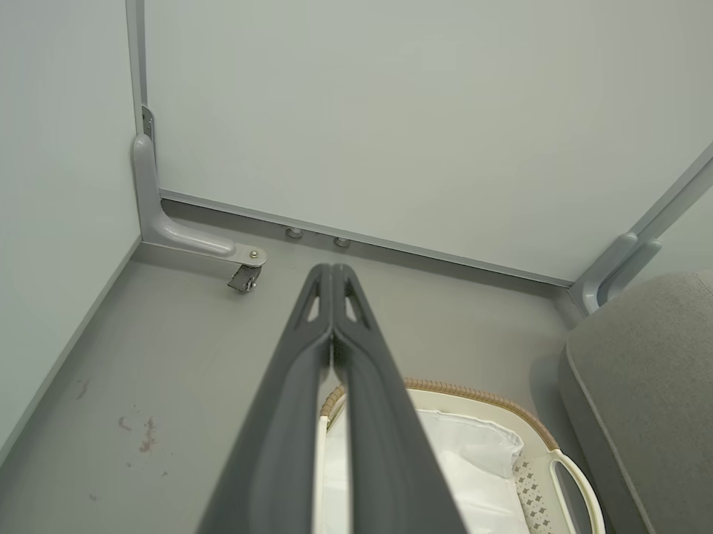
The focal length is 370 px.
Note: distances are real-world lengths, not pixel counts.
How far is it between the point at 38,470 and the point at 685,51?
1.050 m

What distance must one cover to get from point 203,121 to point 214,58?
0.102m

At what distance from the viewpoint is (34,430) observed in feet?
1.326

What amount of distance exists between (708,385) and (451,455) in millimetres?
310

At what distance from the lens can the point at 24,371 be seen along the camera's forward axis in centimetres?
32.8

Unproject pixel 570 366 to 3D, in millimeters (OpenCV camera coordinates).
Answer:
(350, 163, 624)

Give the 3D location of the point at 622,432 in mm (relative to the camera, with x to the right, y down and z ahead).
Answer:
(360, 224, 516)

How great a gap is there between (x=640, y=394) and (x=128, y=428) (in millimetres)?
675

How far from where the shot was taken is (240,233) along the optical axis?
0.757m

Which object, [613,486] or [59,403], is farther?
[613,486]

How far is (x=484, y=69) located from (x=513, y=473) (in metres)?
0.573

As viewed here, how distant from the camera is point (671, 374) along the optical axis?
0.476 m

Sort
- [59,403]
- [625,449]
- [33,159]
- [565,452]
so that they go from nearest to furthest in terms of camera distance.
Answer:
[33,159] → [59,403] → [625,449] → [565,452]

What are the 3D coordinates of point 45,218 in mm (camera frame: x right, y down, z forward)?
(-298, -47, 312)

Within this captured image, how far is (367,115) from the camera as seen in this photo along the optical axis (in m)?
0.588

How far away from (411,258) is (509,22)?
1.637 feet

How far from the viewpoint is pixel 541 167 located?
26.50 inches

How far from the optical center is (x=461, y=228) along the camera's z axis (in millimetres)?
758

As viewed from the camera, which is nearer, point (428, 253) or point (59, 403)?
point (59, 403)

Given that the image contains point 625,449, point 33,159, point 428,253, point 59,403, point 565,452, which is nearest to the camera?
point 33,159

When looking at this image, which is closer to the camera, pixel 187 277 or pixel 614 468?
pixel 614 468

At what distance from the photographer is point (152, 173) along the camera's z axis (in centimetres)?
49.6

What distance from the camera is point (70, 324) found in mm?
404
